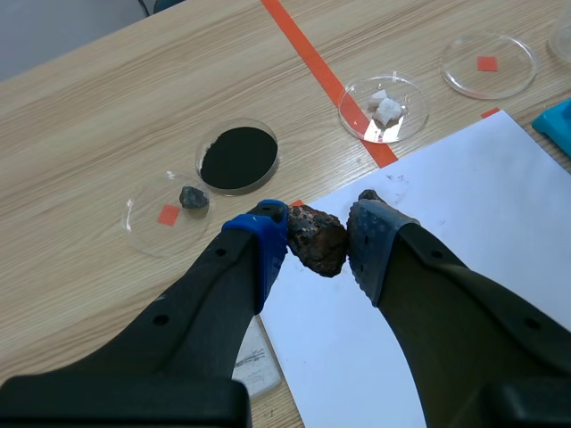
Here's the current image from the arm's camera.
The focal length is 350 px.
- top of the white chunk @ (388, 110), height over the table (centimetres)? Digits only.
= 1.7
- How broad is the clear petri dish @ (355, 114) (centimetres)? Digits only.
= 9.0
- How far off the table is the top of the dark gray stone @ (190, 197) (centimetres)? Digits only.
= 1.6
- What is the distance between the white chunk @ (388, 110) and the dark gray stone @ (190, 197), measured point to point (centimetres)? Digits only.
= 21.4
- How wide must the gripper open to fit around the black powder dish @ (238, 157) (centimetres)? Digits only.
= 8.8
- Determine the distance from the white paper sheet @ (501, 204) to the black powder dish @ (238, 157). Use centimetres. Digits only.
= 25.1
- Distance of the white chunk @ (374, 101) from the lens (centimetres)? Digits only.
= 36.0
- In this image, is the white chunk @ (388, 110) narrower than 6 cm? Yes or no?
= yes
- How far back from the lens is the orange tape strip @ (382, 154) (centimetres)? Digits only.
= 34.4
